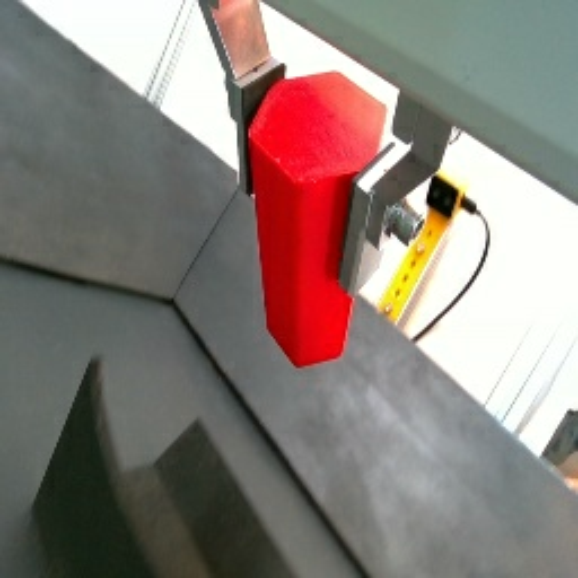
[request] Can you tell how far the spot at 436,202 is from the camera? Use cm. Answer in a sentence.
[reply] Along the camera's viewing axis, the spot at 436,202 is 49.0 centimetres out.
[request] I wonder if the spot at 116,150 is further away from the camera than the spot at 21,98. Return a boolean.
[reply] True
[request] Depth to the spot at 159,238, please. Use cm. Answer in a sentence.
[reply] The z-distance from the camera to the spot at 159,238 is 47.2 centimetres.
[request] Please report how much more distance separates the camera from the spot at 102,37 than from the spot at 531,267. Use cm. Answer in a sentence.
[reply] From the camera, the spot at 102,37 is more distant than the spot at 531,267 by 40.1 centimetres.
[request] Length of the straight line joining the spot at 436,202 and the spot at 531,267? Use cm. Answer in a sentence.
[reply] Going straight from the spot at 436,202 to the spot at 531,267 covers 14.1 centimetres.
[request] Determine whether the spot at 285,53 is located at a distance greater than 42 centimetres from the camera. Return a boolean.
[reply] True
